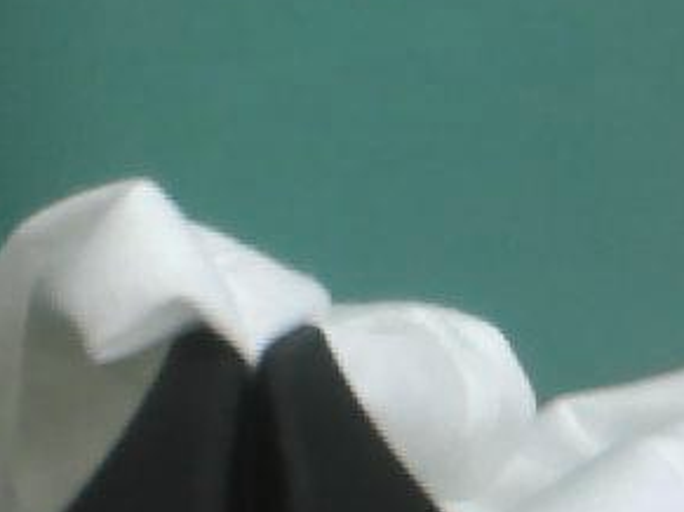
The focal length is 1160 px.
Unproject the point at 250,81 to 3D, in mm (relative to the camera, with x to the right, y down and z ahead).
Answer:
(-21, -39, 259)

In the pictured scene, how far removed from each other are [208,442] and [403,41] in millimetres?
192

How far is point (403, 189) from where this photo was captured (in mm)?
262

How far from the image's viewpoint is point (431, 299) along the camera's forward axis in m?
0.256

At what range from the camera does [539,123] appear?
0.901 ft

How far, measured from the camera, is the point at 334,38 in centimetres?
26.8

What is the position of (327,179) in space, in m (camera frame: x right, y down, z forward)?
(-0.003, -0.017, 0.257)

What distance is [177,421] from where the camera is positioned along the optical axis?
0.314ft

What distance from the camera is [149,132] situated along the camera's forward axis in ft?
0.820

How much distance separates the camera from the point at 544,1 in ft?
0.934

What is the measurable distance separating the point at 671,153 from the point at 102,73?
0.134 metres

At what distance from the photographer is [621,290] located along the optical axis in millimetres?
268

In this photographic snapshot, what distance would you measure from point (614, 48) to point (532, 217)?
5.1 centimetres

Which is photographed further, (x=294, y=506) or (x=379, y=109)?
(x=379, y=109)

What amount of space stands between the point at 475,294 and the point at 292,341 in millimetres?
150

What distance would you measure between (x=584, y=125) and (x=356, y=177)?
58 mm

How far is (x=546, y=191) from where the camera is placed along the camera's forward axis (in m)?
0.270

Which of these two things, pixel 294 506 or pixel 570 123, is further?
pixel 570 123

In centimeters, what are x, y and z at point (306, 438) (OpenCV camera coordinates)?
(-0.3, 1.4, 9.4)

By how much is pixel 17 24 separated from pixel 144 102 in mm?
33

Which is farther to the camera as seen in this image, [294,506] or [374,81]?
[374,81]
